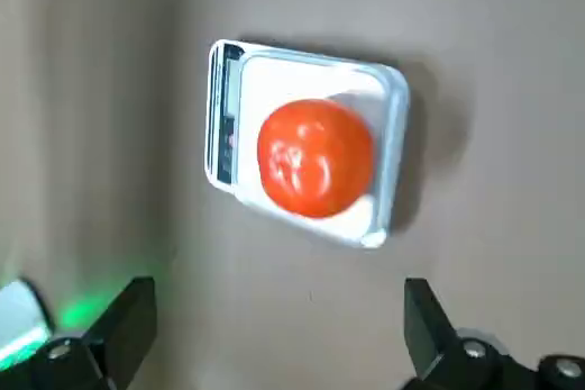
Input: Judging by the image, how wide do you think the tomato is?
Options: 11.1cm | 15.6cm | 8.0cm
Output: 8.0cm
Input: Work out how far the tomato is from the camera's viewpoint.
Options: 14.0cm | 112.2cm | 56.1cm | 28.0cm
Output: 28.0cm
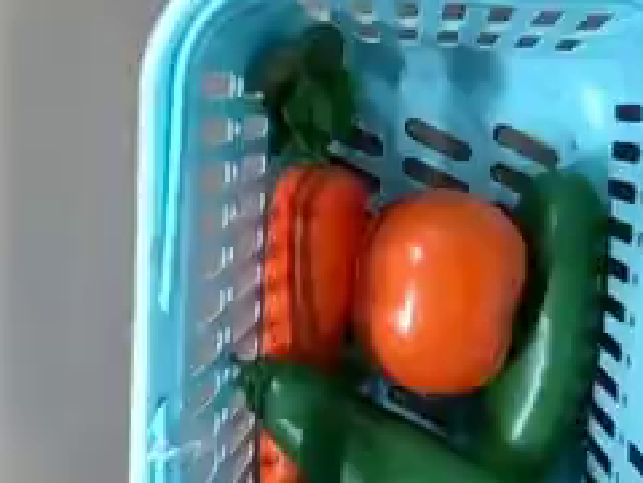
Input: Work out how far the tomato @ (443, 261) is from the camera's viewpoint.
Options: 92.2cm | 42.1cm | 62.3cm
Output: 42.1cm
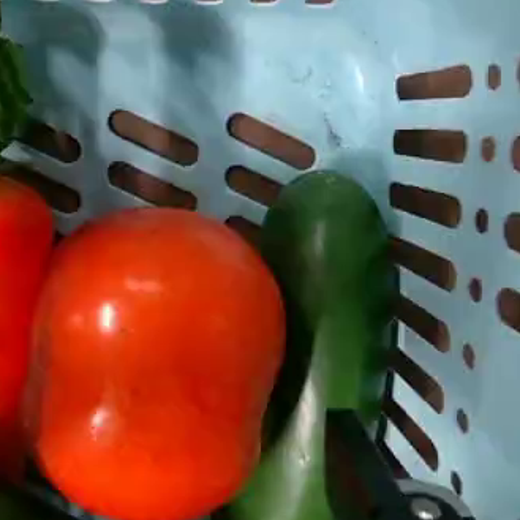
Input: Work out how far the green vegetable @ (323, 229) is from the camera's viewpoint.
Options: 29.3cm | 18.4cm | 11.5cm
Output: 18.4cm
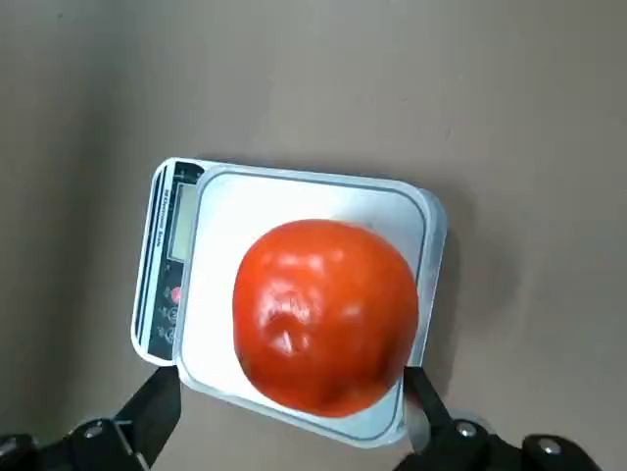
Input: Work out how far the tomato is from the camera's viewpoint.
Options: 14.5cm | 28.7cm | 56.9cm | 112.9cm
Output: 14.5cm
